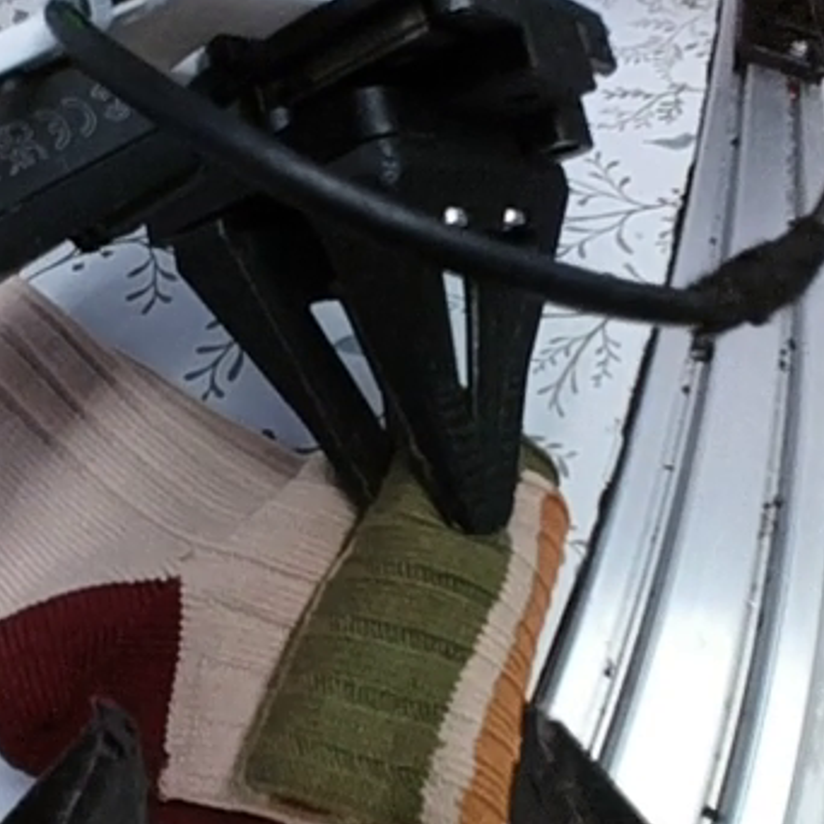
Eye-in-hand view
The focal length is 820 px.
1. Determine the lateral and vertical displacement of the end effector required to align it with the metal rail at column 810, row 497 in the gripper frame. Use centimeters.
13.1 centimeters to the right, then 3.3 centimeters down
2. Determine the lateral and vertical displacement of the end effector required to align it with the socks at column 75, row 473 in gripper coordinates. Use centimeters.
6.1 centimeters to the left, then 2.6 centimeters down
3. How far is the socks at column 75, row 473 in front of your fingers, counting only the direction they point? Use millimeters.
about 100 millimeters
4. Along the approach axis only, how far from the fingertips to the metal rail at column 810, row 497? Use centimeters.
about 9.3 centimeters
